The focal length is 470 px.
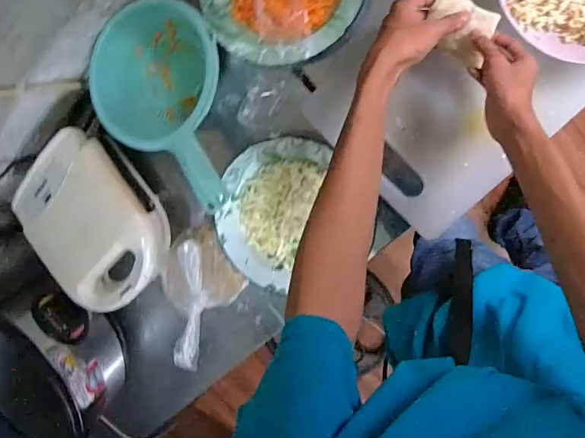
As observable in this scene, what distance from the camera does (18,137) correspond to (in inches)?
23.38

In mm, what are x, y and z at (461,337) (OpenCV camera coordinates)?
(173, 127, 456)

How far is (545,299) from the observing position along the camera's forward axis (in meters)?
0.50

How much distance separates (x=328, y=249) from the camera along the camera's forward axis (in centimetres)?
39.4

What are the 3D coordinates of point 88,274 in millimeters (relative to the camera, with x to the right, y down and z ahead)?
(-308, 81, 648)

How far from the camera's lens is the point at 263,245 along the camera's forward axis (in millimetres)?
650

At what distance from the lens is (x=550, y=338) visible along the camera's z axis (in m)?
0.44

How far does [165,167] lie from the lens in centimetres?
72.1

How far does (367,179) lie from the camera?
41.3 cm

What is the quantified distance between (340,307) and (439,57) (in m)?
0.32

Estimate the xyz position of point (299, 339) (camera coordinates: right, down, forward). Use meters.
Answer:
(0.004, 0.094, 0.360)

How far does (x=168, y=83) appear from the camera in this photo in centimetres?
61.8

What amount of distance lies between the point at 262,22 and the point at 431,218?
340mm

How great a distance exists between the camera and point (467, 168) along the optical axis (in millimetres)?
560
